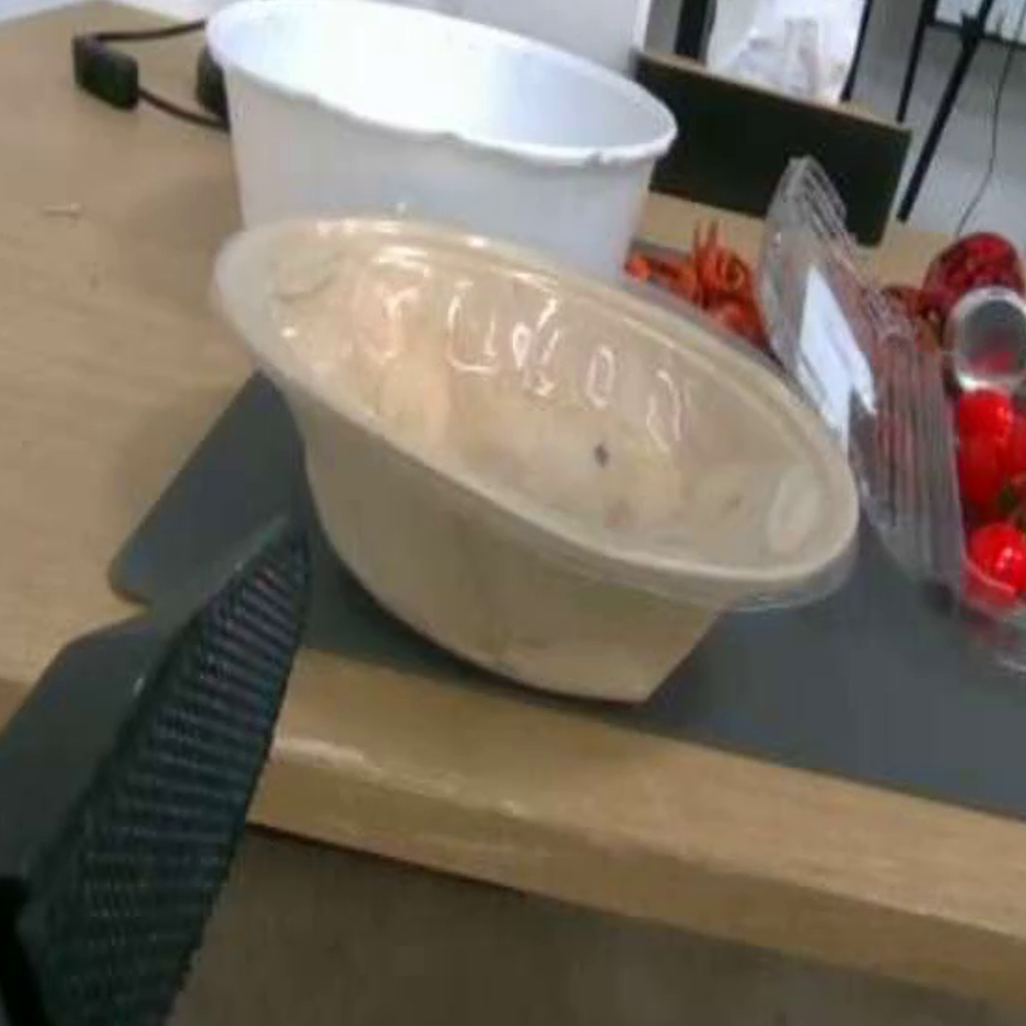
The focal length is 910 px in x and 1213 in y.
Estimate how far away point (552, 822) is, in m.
0.230
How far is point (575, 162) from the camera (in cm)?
35.3
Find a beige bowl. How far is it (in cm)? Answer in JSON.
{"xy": [556, 469], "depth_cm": 30.8}
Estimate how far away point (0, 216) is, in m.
0.421
